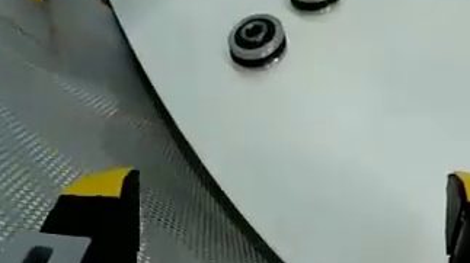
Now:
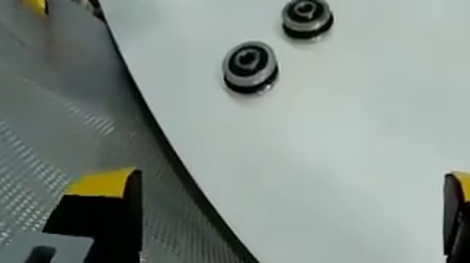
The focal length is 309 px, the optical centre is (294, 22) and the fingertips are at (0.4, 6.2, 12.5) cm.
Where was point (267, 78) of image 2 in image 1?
[275, 51]
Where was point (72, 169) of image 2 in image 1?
[74, 153]
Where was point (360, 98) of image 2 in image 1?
[371, 69]
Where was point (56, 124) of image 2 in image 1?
[58, 107]
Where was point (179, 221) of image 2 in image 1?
[186, 203]
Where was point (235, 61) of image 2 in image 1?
[241, 34]
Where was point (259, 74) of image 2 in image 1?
[266, 47]
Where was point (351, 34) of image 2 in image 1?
[360, 6]
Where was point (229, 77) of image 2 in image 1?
[235, 51]
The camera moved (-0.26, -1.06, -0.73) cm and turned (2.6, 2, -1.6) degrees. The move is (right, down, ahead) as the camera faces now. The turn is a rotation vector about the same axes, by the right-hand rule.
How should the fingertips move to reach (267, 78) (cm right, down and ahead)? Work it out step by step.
Same point in image 1: (275, 51)
Lens distortion: too large to triangulate
Estimated depth ≈ 22.2 cm
Right of the camera = (x - centre x) × depth / focal length = (267 - 294) × 22.2 / 309 = -1.9 cm
Down from the camera = (y - centre y) × depth / focal length = (78 - 22) × 22.2 / 309 = 4.0 cm
From the fingertips = (right, down, depth) - fingertips = (-1.9, 4.0, 22.2) - (0.4, 6.2, 12.5) = (-2.3, -2.2, 9.7) cm
Would the fingertips close on that exact spot? no
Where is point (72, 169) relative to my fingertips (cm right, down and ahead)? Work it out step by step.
Same point in image 1: (74, 153)
Lens distortion: too large to triangulate
Estimated depth ≈ 13.6 cm
Right of the camera ≈ -13.6 cm
Down from the camera ≈ 9.0 cm
From the fingertips = (right, down, depth) - fingertips = (-13.6, 9.0, 13.6) - (0.4, 6.2, 12.5) = (-14.0, 2.8, 1.1) cm
Would the fingertips close on that exact spot? no
